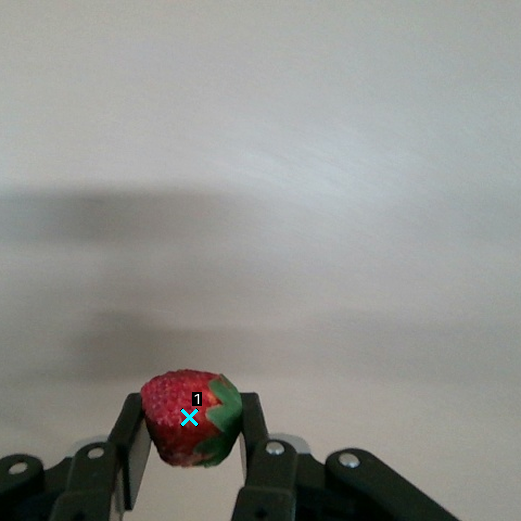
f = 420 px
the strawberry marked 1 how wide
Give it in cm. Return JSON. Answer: {"estimate_cm": 3.2}
